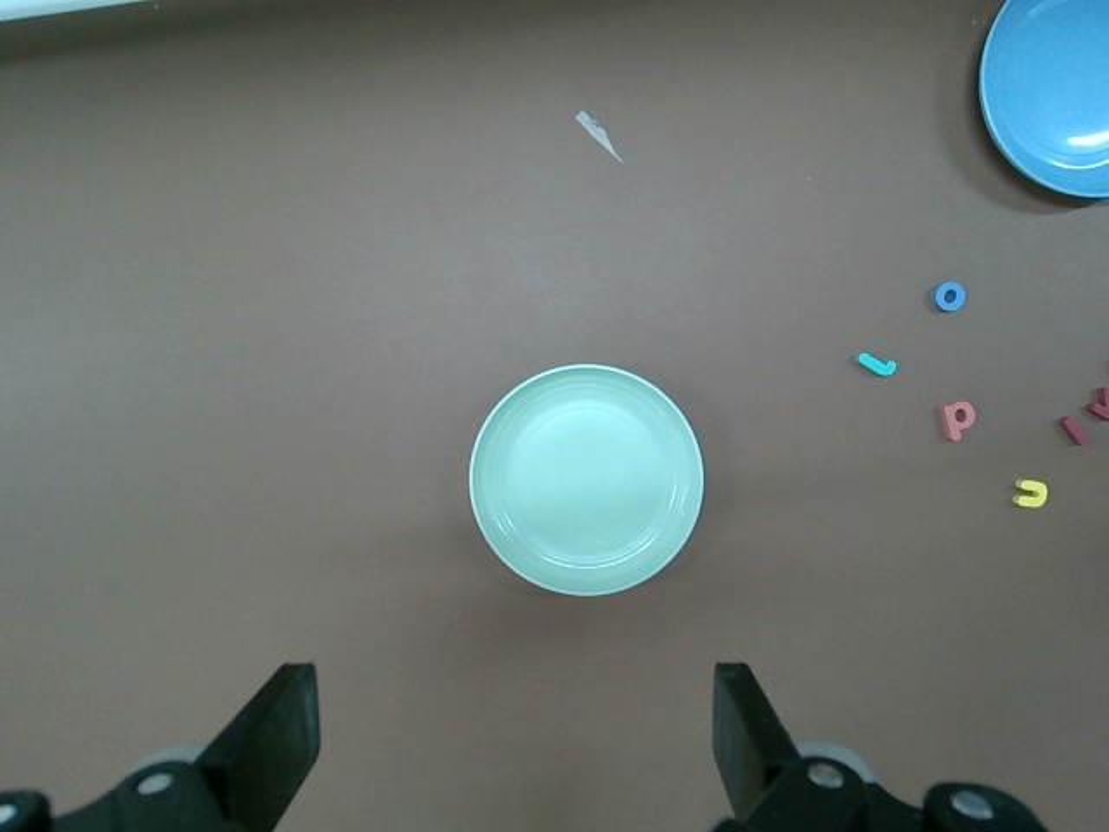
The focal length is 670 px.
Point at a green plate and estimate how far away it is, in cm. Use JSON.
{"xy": [586, 472], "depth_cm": 58.9}
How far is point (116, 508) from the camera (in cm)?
60.3
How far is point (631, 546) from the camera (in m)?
0.587
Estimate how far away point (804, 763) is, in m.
0.109
